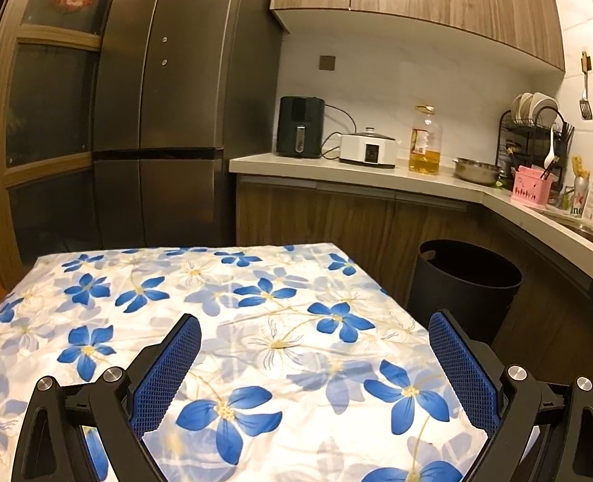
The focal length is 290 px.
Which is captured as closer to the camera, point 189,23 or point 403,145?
point 189,23

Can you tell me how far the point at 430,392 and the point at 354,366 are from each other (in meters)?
0.102

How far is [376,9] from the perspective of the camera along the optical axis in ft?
2.928

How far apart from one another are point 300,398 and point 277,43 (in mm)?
1597

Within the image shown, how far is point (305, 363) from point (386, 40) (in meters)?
1.622

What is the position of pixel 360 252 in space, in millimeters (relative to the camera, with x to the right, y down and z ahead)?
(247, 44, 1078)

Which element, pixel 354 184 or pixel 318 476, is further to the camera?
pixel 354 184

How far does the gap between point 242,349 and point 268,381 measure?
0.198ft

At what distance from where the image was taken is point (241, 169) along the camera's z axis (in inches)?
41.01

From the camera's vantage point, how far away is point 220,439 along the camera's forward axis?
0.211 m

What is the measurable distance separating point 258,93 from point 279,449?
1331 mm

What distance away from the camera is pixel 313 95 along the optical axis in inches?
55.61

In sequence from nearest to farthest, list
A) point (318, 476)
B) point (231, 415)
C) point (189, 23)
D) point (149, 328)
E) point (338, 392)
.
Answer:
point (318, 476)
point (231, 415)
point (338, 392)
point (149, 328)
point (189, 23)

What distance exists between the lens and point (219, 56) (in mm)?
798

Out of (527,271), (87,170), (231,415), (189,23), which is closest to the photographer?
(231,415)

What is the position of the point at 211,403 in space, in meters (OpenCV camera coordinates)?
(-0.091, 0.168, 0.250)

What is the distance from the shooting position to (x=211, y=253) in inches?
23.55

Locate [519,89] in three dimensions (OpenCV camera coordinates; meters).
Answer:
(1.322, -0.922, 1.107)

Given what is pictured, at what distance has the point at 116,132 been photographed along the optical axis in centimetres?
97.0

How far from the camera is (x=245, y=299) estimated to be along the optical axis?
0.436 m

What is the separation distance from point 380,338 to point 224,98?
3.001 ft

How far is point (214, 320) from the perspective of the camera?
37.6 centimetres

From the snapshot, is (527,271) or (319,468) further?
(527,271)
